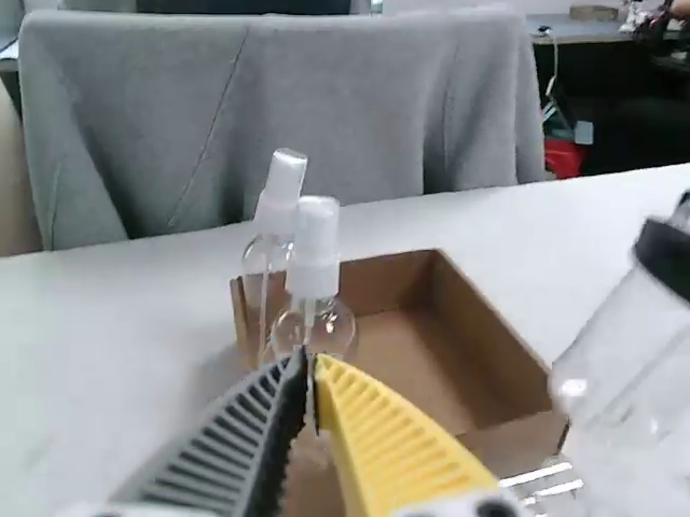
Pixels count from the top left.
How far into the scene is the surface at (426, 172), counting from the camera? 55.0 centimetres
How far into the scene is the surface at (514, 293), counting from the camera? 38.9 centimetres
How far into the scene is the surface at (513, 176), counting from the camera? 56.1 centimetres
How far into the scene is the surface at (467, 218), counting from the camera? 49.5 centimetres
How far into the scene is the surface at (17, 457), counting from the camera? 26.7 centimetres
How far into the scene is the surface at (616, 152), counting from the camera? 155.2 centimetres
